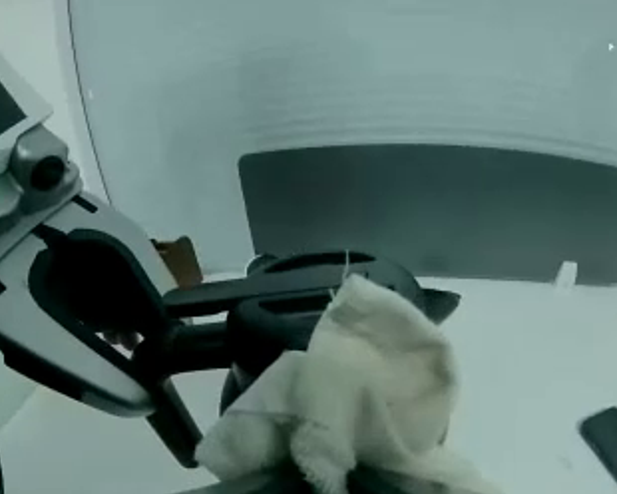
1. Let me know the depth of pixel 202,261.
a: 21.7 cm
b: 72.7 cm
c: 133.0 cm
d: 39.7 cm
b
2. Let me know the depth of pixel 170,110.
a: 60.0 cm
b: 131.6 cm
a
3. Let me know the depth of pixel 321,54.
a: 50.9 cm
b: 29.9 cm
a
